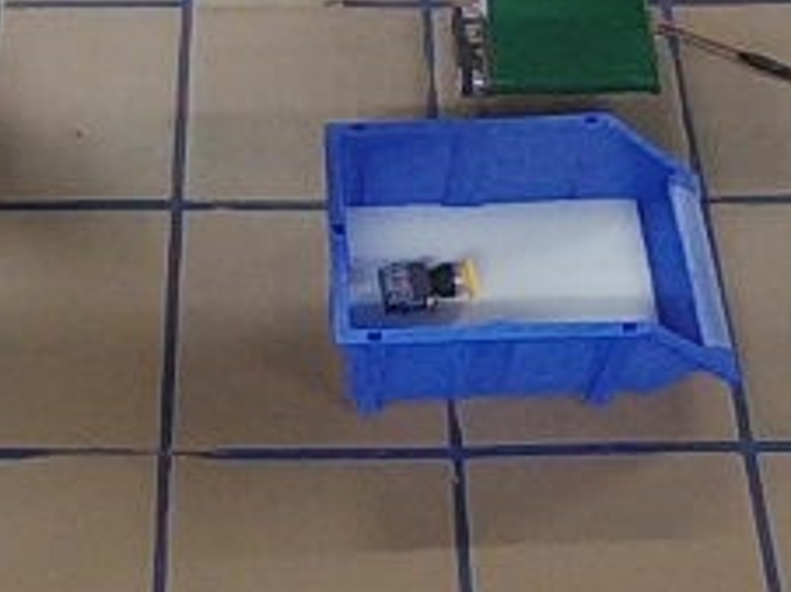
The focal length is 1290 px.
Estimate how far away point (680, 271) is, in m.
1.08
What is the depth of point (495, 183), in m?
1.13
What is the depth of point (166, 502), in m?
1.04
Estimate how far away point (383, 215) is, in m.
1.13
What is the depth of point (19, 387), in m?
1.09
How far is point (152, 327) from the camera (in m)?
1.12
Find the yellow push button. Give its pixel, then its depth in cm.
(404, 285), 107.3 cm
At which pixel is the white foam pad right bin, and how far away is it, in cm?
(540, 264), 111.2 cm
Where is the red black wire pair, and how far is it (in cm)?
(740, 54), 125.9 cm
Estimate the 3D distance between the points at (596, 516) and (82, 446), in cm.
42.1
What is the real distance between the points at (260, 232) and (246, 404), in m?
0.17
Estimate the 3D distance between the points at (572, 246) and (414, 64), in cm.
26.0
